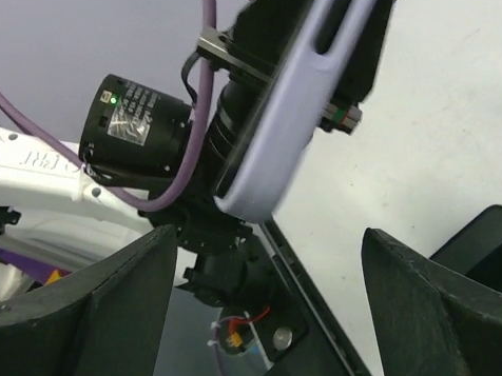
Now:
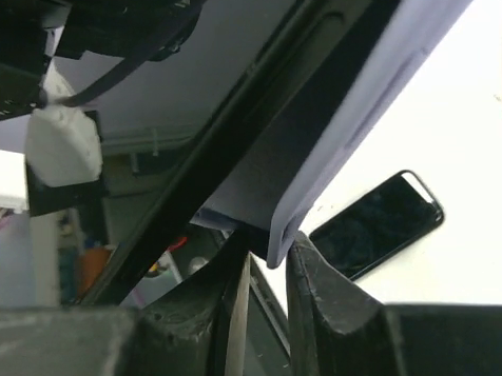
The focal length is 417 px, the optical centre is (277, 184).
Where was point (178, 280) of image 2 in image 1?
[266, 357]
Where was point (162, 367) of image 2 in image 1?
on the gripper
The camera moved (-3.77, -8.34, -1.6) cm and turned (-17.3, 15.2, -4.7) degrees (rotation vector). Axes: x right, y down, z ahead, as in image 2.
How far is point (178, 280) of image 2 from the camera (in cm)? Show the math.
In image 1: (266, 357)
Lens distortion: small
Without the rotation = (266, 357) rotated by (17.3, -15.2, 4.7) degrees = (147, 220)
Parallax in y = 220 - 280 = -60 px
Pixels from centre = 220 - 184 = 36 px
Depth = (focal length * move down - pixels from centre * move ahead) / parallax = (417 * (-8.34) - 36 * (-1.6)) / (-60) = (-3477.78 - (-57.6)) / (-60) = -3420.18 / (-60) = 57.0 cm
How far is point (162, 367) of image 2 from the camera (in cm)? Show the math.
In image 1: it moves with the camera, so can't triangulate
Depth: about 4.2 cm
